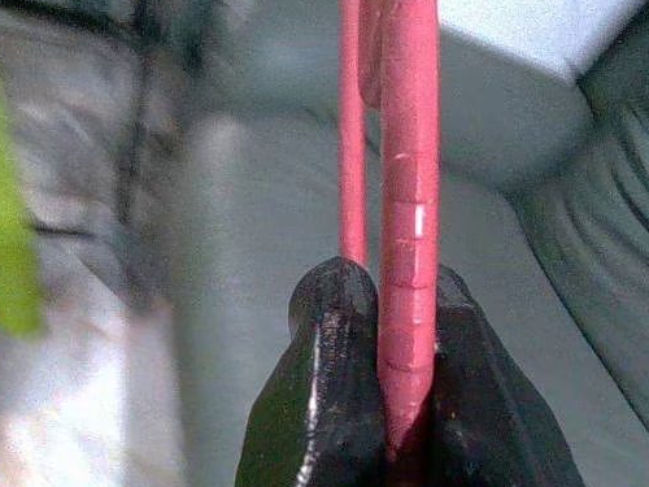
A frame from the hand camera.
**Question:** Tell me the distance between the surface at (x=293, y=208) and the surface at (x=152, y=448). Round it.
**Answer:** 44 centimeters

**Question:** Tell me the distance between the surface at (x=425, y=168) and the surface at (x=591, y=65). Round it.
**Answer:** 98 centimeters

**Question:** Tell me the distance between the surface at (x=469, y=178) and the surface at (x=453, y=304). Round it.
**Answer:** 80 centimeters

